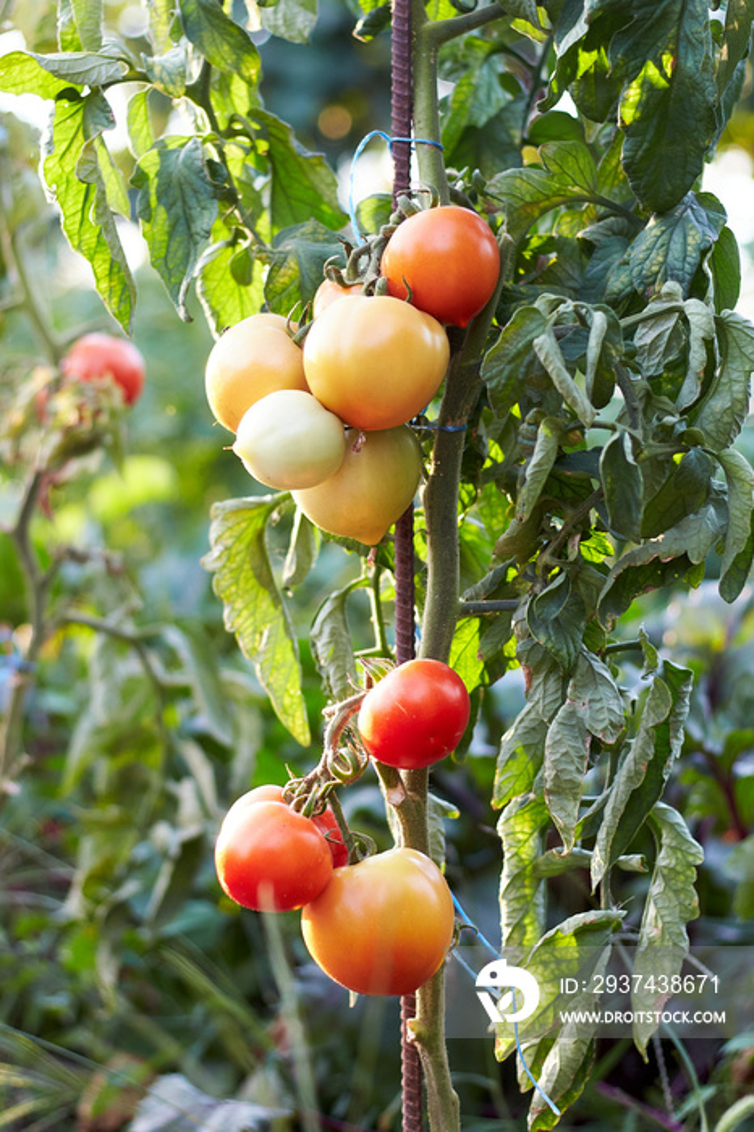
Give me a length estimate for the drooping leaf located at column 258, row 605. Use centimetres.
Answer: Roughly 13.8 cm.
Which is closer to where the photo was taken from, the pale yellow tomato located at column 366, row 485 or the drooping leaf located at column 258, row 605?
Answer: The pale yellow tomato.
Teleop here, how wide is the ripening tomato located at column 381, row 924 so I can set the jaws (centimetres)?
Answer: Roughly 6.7 cm.
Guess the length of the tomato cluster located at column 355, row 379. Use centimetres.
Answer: Roughly 14.9 cm.
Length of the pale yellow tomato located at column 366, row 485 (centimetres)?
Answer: Roughly 5.9 cm.
